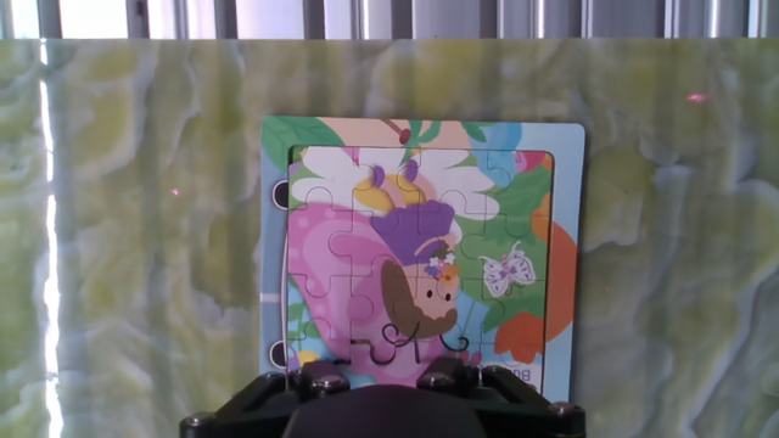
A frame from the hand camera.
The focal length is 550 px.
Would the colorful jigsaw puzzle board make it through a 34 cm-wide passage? yes
